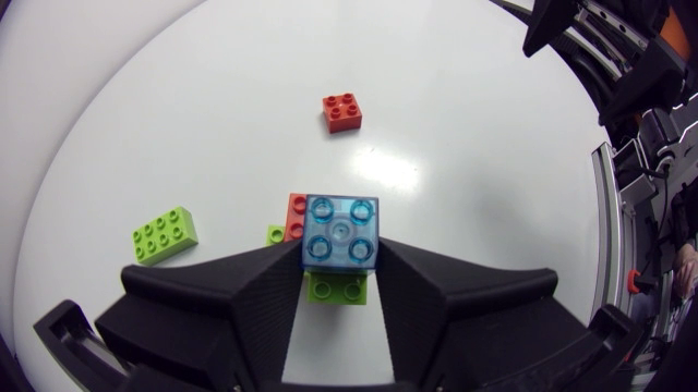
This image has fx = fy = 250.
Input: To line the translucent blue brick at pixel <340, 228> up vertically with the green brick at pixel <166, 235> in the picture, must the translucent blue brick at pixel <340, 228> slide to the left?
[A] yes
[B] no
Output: [A] yes
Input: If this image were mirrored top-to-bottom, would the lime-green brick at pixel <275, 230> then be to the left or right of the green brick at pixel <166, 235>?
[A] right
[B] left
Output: [A] right
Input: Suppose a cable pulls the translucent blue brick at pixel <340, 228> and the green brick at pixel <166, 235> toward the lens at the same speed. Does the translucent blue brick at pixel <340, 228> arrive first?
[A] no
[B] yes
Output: [B] yes
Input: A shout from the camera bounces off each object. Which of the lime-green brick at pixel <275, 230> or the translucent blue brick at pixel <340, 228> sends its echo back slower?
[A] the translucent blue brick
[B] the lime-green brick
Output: [B] the lime-green brick
